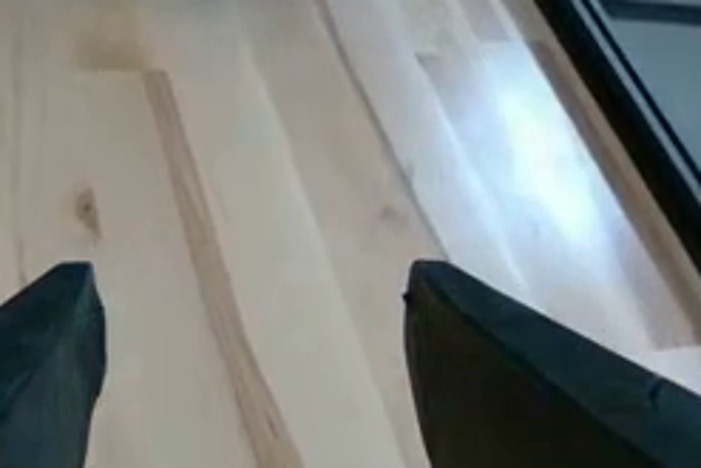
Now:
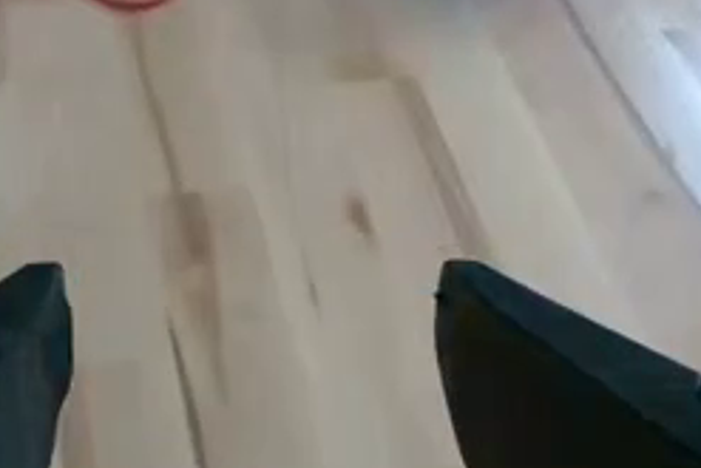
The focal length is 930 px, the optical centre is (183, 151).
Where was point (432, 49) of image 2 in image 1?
[188, 46]
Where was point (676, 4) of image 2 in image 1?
[430, 29]
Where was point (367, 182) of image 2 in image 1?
[101, 177]
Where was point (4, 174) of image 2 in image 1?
out of view
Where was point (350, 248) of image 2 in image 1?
[72, 244]
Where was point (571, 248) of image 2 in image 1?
[303, 260]
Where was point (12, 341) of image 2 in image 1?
on the gripper
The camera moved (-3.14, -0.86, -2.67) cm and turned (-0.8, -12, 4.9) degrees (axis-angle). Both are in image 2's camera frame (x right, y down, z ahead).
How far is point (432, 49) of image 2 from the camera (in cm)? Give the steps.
Match in image 1: (188, 46)
Lens distortion: small
Corrected for the turn = (188, 46) rotated by (0.8, 12, -4.9) degrees = (376, 22)
Parallax in x = 376 - 432 = -56 px
Pixels from centre = 376 - 183 = 193 px
Depth = (focal length * move right - pixels from centre * move ahead) / parallax = (930 * (-3.14) - 193 * (-2.67)) / (-56) = (-2920.2 - (-515.31)) / (-56) = -2404.89 / (-56) = 42.9 cm
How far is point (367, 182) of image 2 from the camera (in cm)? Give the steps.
Match in image 1: (101, 177)
Lens distortion: small
Corrected for the turn = (101, 177) rotated by (0.8, 12, -4.9) degrees = (298, 163)
Parallax in x = 298 - 367 = -69 px
Pixels from centre = 298 - 183 = 115 px
Depth = (focal length * move right - pixels from centre * move ahead) / parallax = (930 * (-3.14) - 115 * (-2.67)) / (-69) = (-2920.2 - (-307.05)) / (-69) = -2613.15 / (-69) = 37.9 cm
